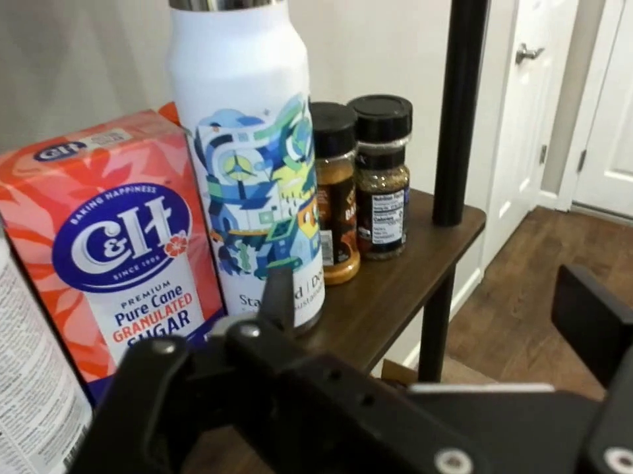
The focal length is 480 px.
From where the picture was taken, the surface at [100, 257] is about 27 cm away.
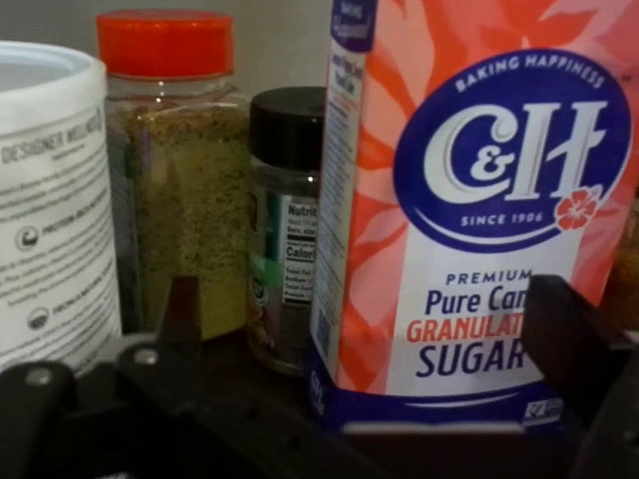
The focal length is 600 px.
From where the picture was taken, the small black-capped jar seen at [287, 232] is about 24 cm away.
